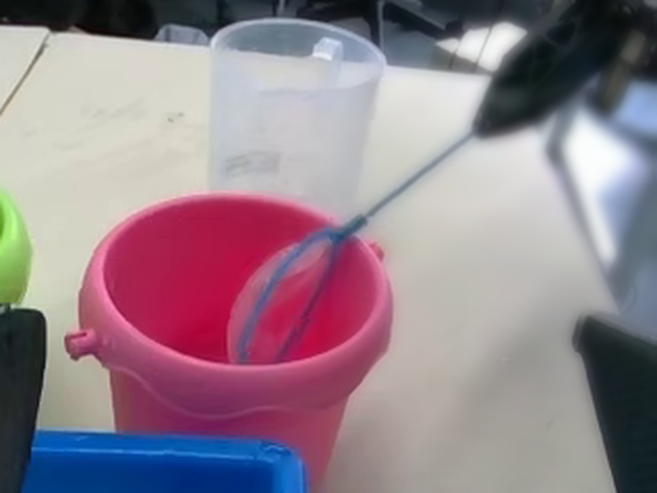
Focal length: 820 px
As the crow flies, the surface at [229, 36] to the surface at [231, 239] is fifteen centimetres.
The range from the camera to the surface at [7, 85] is sixty-four centimetres.
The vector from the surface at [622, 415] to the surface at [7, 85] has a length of sixty-three centimetres.
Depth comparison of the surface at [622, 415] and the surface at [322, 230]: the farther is the surface at [322, 230].
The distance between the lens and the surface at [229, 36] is forty-five centimetres.
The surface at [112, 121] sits sixty centimetres from the camera.
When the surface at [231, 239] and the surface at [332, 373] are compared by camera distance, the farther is the surface at [231, 239].
